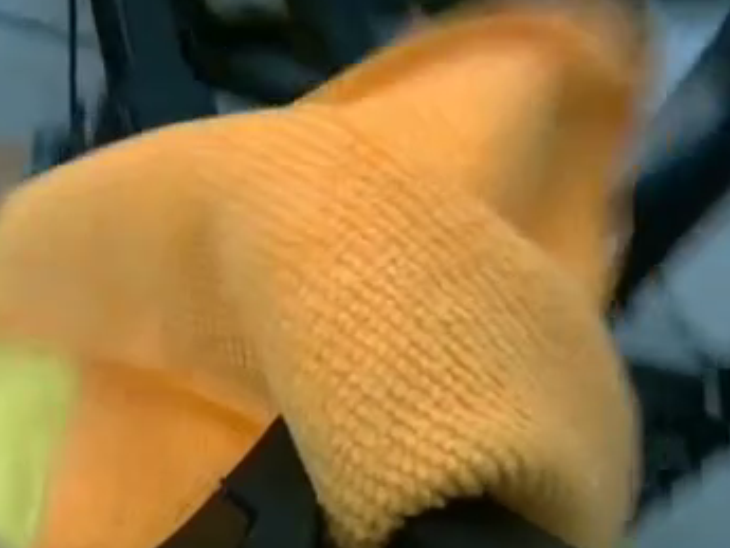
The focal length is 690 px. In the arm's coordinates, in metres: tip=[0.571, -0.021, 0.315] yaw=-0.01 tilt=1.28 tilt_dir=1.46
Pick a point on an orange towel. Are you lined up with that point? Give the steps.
Orange towel: at (377, 466)
Where the gripper would land if lowered straight down: (329, 435)
Offset right in the image ~ -0.005 m (measured in the arm's xy plane; from this camera angle, the point appears right of the landing spot)
Offset up in the image ~ -0.026 m
Image right, in the arm's axes = (cos(yaw), sin(yaw)) = (cos(-0.01), sin(-0.01)) = (1.000, -0.010)
Image up, in the arm's axes = (-sin(yaw), cos(yaw)) = (0.010, 1.000)
Move = offset right * image right + offset up * image up = -0.005 * (1.000, -0.010) + (-0.026) * (0.010, 1.000) = (-0.005, -0.026) m
Target = tip + move = (0.571, -0.021) + (-0.005, -0.026) = (0.566, -0.047) m
Distance to move = sqrt((-0.005)**2 + (-0.026)**2) = 0.026 m
Lined up (within 0.02 m)? 0.026 >= 0.02, so no
